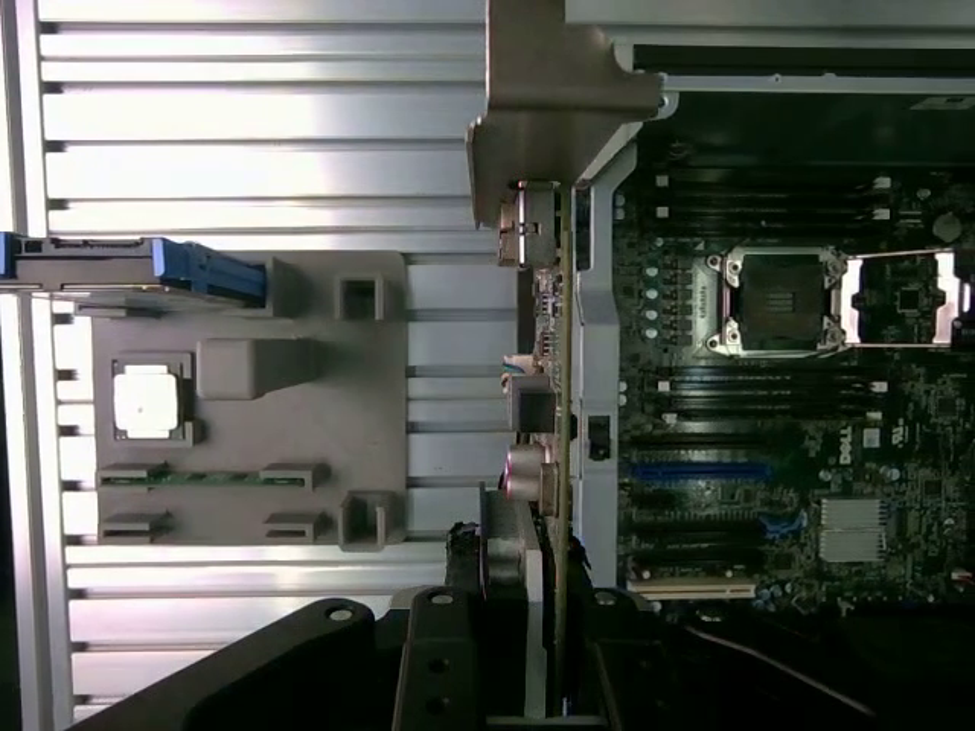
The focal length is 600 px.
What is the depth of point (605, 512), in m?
0.263
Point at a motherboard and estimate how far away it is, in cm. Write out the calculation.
Pixel: (797, 358)
Opposite edges: (793, 169), (793, 608)
Size in the image = 608 - 169 = 439 px
Physical size ~ 30.4 cm
Distance from the camera = focal length * physical size / size in the image = 600 * 30.4 / 439 = 41.5 cm
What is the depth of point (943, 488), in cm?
41.9
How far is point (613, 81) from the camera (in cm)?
8.2
